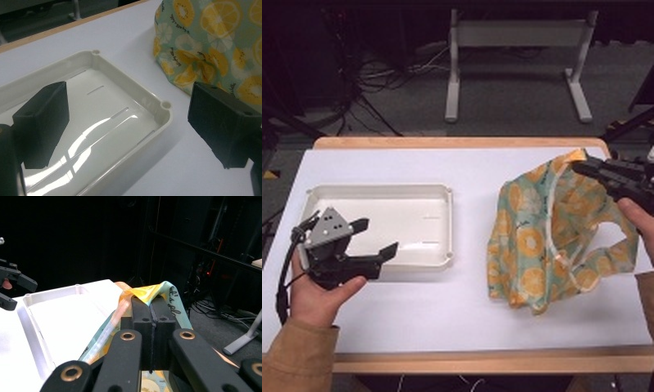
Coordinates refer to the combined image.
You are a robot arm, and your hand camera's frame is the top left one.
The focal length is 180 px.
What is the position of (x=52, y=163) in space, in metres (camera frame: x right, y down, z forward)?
(-0.100, 0.083, 0.219)

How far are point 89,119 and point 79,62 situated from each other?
0.394 feet

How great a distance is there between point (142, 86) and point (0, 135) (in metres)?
0.225

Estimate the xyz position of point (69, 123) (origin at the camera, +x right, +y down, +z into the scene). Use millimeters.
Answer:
(-92, 37, 260)

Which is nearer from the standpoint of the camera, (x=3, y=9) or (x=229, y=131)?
(x=229, y=131)

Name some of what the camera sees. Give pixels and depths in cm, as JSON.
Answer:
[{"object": "bag", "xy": [230, 41], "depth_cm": 24.4}]

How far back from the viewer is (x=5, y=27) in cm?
166.0

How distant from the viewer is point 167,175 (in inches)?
8.89

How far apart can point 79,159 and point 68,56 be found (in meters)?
0.178

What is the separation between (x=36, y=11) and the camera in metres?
1.866

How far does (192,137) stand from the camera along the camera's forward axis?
0.868 ft

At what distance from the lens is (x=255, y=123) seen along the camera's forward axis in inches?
2.90

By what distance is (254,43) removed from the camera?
0.228 metres

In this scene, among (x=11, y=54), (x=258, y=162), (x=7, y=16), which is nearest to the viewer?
(x=258, y=162)

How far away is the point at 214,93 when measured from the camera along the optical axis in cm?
8.9

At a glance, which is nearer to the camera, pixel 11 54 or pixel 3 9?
pixel 11 54

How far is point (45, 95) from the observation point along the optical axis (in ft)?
0.274

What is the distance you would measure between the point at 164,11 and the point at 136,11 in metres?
0.281
